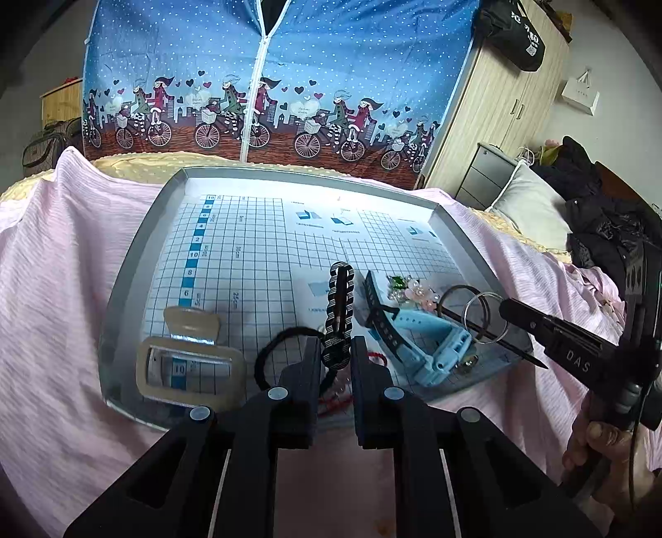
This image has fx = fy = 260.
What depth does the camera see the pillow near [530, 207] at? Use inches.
25.4 inches

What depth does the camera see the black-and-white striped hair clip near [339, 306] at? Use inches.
5.1 inches

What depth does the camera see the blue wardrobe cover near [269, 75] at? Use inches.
24.0 inches

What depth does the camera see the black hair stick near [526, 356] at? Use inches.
7.0 inches

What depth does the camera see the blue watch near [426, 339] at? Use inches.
7.9 inches

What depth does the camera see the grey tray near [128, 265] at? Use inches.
5.5 inches

